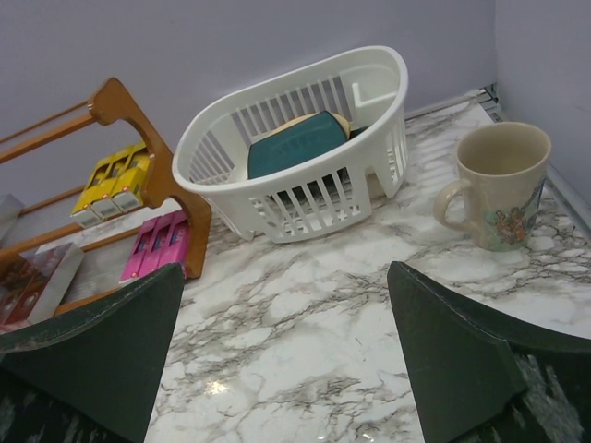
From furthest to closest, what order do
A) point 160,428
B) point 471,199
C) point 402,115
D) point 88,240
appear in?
point 88,240, point 402,115, point 160,428, point 471,199

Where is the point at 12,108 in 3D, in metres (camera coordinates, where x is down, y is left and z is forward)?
(-0.236, 0.587, 0.736)

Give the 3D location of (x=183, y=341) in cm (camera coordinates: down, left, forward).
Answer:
(18.1, 17.5, 55.1)

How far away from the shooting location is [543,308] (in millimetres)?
394

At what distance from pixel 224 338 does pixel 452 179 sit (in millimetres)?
428

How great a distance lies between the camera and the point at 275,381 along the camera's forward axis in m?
0.452

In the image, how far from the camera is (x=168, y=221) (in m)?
0.697

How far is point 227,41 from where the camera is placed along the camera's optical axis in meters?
0.658

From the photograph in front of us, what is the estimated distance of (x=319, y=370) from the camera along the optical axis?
44.1cm

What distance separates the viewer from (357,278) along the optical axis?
51.4 centimetres

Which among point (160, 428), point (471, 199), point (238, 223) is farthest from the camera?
point (238, 223)

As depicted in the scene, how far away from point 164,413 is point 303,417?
0.198 metres

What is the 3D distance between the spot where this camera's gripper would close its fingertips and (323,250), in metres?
0.427

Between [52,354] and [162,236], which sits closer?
[52,354]

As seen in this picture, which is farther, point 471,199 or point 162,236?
point 162,236

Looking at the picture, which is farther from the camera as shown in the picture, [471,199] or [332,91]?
[332,91]

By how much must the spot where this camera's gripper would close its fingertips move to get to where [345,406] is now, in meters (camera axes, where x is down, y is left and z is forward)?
(0.184, -0.059, 0.252)

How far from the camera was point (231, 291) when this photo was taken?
0.587 metres

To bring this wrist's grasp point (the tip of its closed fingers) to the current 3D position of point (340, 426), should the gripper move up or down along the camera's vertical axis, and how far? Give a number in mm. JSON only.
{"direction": "down", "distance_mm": 200}

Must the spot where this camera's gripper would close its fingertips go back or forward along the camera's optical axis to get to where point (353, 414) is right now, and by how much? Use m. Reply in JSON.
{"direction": "forward", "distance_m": 0.243}

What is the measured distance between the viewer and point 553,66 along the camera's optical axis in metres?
0.495

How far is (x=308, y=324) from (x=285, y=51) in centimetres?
49.6

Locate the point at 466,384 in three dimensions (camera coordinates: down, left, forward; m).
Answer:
(0.036, -0.038, 0.081)

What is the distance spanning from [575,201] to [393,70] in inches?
13.12

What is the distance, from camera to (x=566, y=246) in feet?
1.418

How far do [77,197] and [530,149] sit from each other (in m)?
0.735

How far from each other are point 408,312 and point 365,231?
0.452 metres
